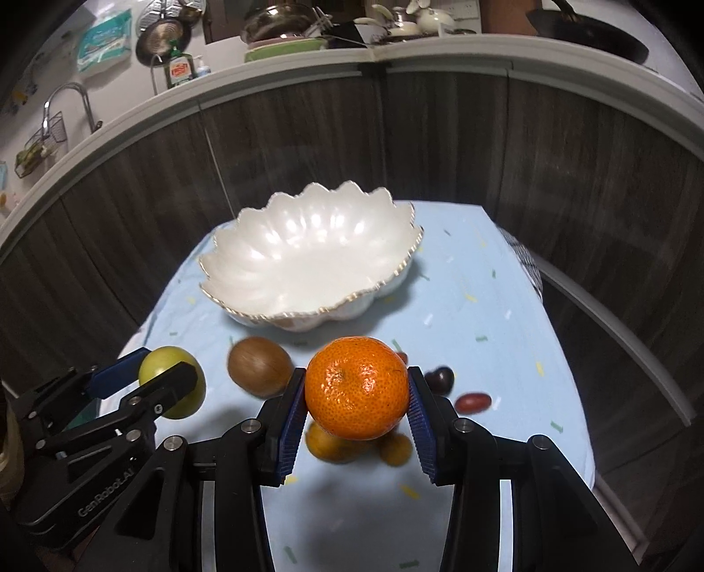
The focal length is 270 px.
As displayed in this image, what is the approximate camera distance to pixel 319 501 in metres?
0.170

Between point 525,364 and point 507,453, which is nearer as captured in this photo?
point 507,453

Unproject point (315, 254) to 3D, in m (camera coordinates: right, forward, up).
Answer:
(-0.059, 0.392, 0.073)

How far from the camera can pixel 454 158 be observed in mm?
478

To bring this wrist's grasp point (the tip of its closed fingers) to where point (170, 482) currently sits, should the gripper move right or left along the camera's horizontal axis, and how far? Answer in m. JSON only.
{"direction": "left", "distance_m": 0.050}

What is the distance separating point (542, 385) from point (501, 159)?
386mm

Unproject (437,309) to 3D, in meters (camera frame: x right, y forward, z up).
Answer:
(0.093, 0.298, -0.006)

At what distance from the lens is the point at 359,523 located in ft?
0.506

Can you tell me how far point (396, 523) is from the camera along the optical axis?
0.151 meters

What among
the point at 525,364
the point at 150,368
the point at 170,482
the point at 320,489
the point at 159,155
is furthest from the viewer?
the point at 159,155

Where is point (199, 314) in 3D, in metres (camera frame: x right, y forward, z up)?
(-0.217, 0.333, -0.015)

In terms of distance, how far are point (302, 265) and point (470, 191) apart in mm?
376

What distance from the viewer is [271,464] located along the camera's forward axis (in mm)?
65

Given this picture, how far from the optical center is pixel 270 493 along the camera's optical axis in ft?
0.574

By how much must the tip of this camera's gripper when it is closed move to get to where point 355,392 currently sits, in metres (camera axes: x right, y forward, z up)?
(-0.001, -0.037, 0.005)

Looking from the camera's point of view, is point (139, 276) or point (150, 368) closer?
point (150, 368)

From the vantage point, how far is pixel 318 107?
1.694ft

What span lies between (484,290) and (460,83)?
0.398m

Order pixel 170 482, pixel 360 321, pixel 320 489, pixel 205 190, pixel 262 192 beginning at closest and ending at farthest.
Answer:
pixel 170 482, pixel 320 489, pixel 360 321, pixel 205 190, pixel 262 192

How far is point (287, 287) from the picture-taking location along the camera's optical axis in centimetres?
34.6

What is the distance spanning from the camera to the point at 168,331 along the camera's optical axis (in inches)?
12.38

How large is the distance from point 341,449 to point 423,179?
24.20 inches

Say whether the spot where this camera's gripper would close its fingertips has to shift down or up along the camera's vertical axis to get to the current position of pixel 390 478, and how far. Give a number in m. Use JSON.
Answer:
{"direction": "down", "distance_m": 0.100}

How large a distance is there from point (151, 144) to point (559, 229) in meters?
0.796

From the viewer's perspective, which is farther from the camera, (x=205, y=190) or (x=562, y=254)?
(x=205, y=190)

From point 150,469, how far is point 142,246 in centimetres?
65.9

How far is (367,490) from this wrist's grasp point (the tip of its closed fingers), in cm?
11.7
